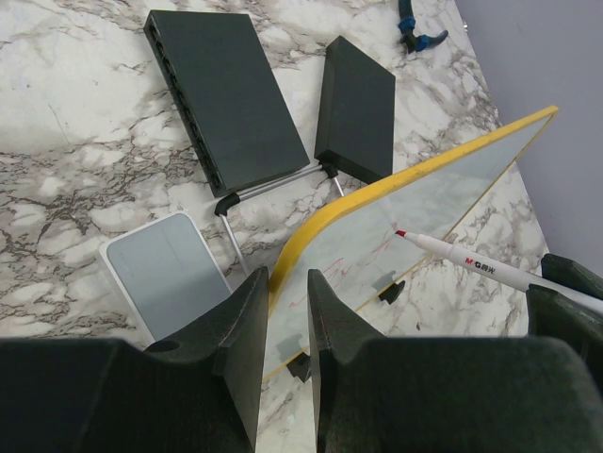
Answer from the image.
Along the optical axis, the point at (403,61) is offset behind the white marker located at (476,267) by 0.363 meters.
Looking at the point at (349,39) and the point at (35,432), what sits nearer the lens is the point at (35,432).
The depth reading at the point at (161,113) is 0.310 meters.
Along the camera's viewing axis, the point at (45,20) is 0.270 meters out.
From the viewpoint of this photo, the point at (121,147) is 0.284 meters away.
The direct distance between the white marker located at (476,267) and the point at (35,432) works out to 0.196 meters.
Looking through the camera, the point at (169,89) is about 0.317 meters away.
